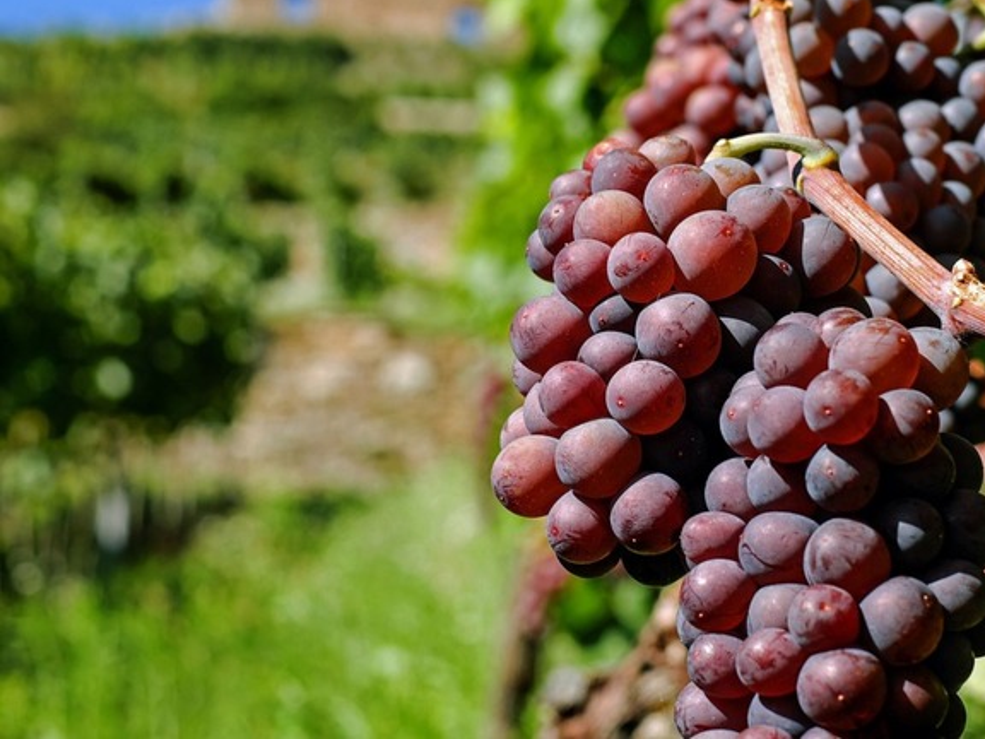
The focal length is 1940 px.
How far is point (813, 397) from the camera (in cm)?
33.2
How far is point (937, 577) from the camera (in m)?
0.338
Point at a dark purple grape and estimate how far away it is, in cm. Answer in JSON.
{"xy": [878, 353], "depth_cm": 33.6}
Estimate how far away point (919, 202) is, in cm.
41.9
